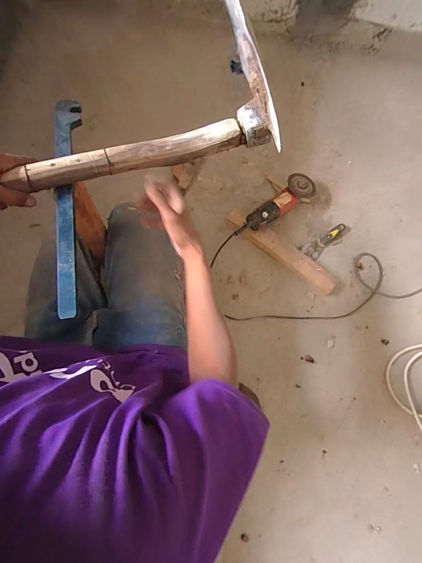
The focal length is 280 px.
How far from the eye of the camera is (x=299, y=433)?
0.820 m

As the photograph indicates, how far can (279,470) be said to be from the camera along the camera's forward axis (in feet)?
2.604

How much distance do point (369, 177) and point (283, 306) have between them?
596 millimetres

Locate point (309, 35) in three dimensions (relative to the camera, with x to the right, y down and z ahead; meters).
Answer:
(0.401, -0.995, 1.130)

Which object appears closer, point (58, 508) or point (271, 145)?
point (58, 508)

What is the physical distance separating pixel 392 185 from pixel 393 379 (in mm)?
682

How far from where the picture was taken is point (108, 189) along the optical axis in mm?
1047

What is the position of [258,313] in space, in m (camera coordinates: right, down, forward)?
(0.155, 0.104, 0.906)

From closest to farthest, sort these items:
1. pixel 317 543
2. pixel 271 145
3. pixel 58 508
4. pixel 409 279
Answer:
pixel 58 508
pixel 317 543
pixel 409 279
pixel 271 145

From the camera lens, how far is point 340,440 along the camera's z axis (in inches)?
32.32

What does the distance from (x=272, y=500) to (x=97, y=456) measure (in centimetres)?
82.2

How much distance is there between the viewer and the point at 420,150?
1064mm

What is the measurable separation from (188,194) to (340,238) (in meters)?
0.548

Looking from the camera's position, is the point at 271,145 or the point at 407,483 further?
the point at 271,145

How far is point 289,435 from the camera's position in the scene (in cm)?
81.6

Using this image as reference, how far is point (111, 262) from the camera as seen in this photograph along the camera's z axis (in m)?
0.639

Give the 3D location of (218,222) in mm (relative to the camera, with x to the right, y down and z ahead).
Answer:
(27, -203, 960)

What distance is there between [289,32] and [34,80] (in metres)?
1.015

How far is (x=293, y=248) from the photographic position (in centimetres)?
93.3

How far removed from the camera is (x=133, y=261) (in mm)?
620

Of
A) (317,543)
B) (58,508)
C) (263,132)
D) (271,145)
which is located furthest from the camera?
(271,145)

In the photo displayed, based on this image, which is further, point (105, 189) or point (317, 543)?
point (105, 189)

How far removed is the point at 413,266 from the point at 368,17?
94.5 centimetres
